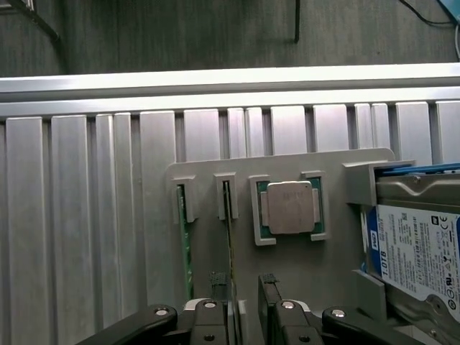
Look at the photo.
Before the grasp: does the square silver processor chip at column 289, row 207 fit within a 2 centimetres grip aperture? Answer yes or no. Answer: No.
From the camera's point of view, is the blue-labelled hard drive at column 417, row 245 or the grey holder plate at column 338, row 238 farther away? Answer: The grey holder plate.
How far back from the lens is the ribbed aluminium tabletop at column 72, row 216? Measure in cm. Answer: 25.0 centimetres.
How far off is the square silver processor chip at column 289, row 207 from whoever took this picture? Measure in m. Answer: 0.236 metres.
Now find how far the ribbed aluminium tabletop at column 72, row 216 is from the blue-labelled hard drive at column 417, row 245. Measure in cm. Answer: 26.8 centimetres.
